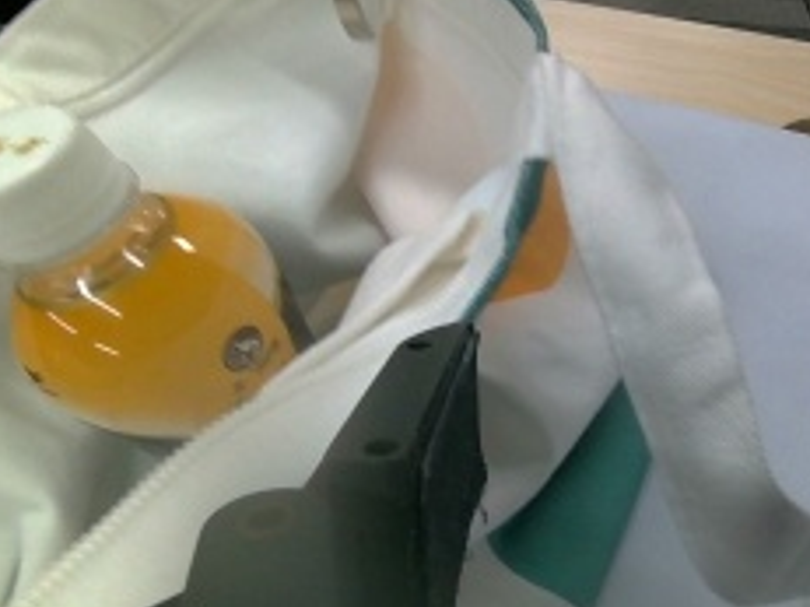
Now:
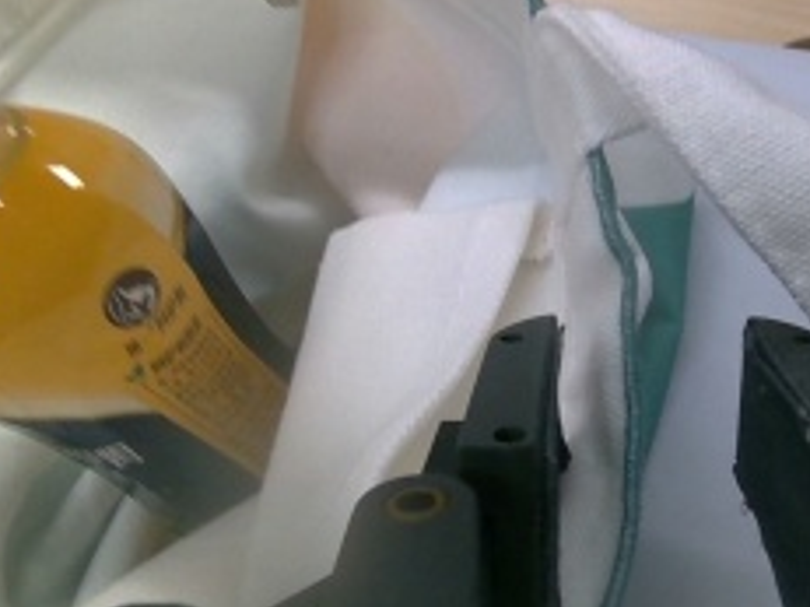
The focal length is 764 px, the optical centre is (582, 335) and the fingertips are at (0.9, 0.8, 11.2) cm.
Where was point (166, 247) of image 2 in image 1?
[267, 306]
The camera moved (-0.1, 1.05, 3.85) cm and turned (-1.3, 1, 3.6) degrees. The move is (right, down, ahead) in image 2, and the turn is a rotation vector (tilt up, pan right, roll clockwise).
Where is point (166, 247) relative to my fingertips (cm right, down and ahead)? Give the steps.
Match in image 1: (267, 306)
Lens distortion: small
With the camera's turn undone = (267, 306) rotated by (1.3, -1, -3.6) degrees = (249, 309)
Parallax in x = 249 - 166 = 83 px
Pixels from centre = 249 - 582 = -333 px
Depth = (focal length * move right - pixels from centre * move ahead) / parallax = (764 * (-0.1) - (-333) * 3.85) / 83 = (-76.4 - (-1282.05)) / 83 = 1205.65 / 83 = 14.5 cm
Right of the camera = (x - centre x) * depth / focal length = (166 - 582) * 14.5 / 764 = -7.9 cm
Down from the camera = (y - centre y) * depth / focal length = (247 - 335) * 14.5 / 764 = -1.7 cm
Offset = (right, down, depth) - fingertips = (-7.9, -1.7, 14.5) - (0.9, 0.8, 11.2) = (-8.8, -2.5, 3.3) cm
Between the fingers? no
